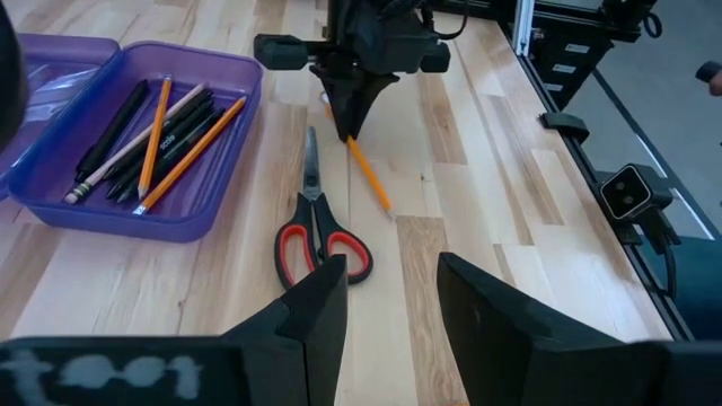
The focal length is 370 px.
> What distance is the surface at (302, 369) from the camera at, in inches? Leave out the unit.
2.2
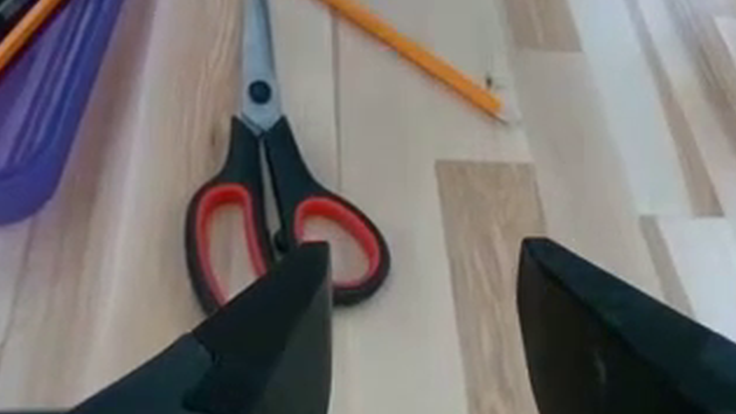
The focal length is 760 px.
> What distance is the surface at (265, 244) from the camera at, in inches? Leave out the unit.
11.5
